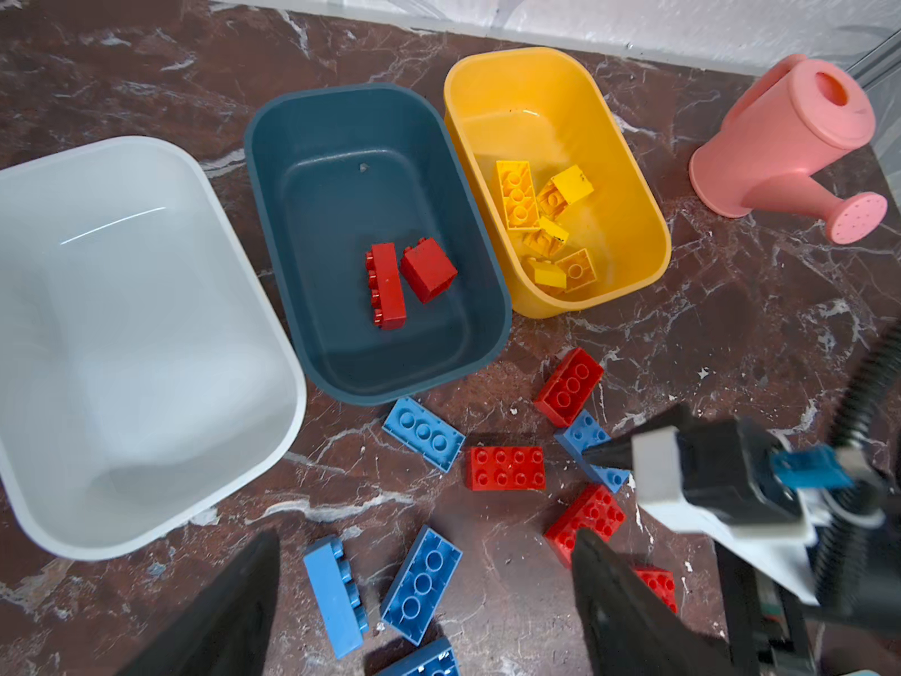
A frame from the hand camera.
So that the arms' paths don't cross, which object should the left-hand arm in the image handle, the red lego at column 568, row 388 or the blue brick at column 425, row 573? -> the blue brick
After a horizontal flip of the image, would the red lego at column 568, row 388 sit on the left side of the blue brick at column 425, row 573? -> yes
